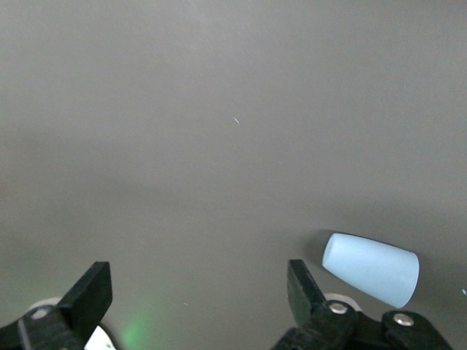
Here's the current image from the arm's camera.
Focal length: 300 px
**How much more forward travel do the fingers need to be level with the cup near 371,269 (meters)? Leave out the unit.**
0.221

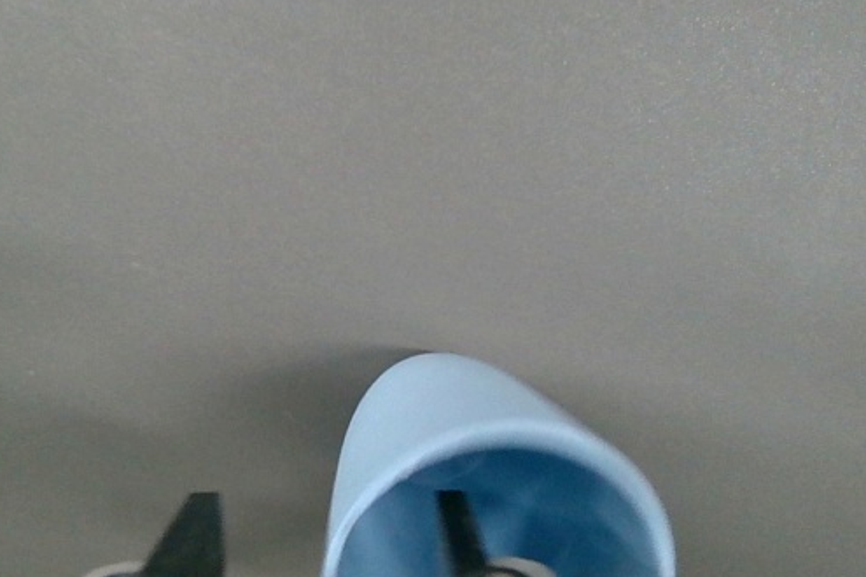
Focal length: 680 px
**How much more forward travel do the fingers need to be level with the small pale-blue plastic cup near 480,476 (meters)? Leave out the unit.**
0.063

